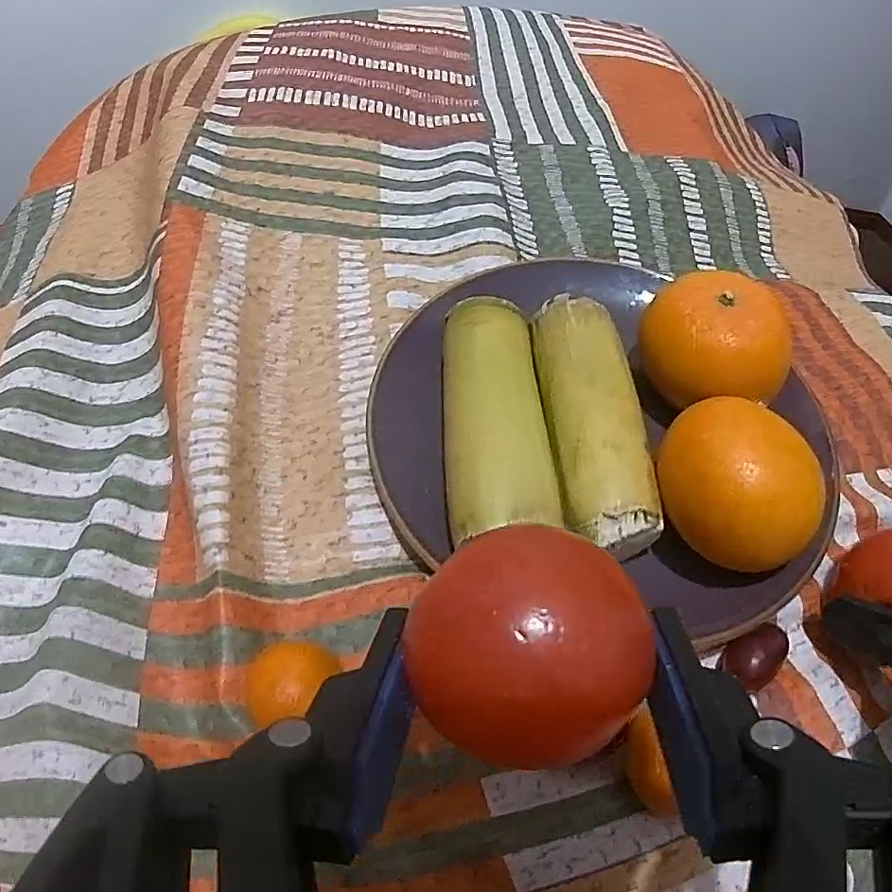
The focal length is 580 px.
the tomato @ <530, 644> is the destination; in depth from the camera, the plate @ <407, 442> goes closer
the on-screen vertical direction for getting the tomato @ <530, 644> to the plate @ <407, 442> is up
